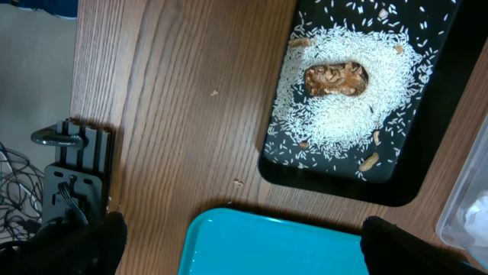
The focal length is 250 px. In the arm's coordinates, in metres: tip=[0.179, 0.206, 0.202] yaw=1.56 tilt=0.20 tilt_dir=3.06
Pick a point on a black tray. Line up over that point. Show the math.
Black tray: at (390, 190)
Spot straight below the gripper: (242, 121)
Error right in the picture ≈ 0.186 m
Error up in the picture ≈ -0.082 m
Picture right, in the arm's axes = (cos(yaw), sin(yaw)) = (cos(1.56), sin(1.56)) = (0.011, 1.000)
Picture up, in the arm's axes = (-sin(yaw), cos(yaw)) = (-1.000, 0.011)
Move = error right · picture right + error up · picture up = 0.186 · (0.011, 1.000) + (-0.082) · (-1.000, 0.011) = (0.084, 0.185) m
New position = tip + move = (0.179, 0.206) + (0.084, 0.185) = (0.263, 0.391) m
Distance to move = √(0.084² + 0.185²) = 0.203 m
Lined up before the move (within 0.02 m)? 0.203 ≥ 0.02, so no
